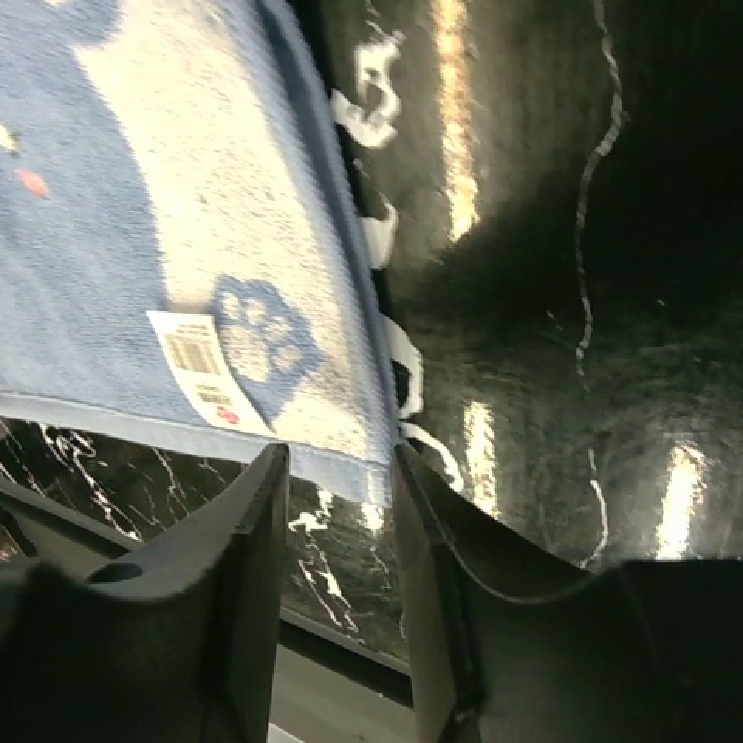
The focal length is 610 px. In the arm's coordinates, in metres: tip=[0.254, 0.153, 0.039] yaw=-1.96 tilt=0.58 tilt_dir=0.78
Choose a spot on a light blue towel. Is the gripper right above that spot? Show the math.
Light blue towel: pixel (73, 169)
Where the gripper would land: (396, 390)
Offset right in the picture ≈ -0.111 m
Offset up in the picture ≈ 0.045 m
Picture right, in the arm's axes = (cos(yaw), sin(yaw)) = (cos(-1.96), sin(-1.96)) = (-0.379, -0.925)
Picture up, in the arm's axes = (-sin(yaw), cos(yaw)) = (0.925, -0.379)
Move = offset right · picture right + offset up · picture up = -0.111 · (-0.379, -0.925) + 0.045 · (0.925, -0.379) = (0.084, 0.086) m
Target = tip + move = (0.254, 0.153) + (0.084, 0.086) = (0.338, 0.239) m
Distance to move = √(0.084² + 0.086²) = 0.120 m
Lined up (within 0.02 m)? 0.120 ≥ 0.02, so no
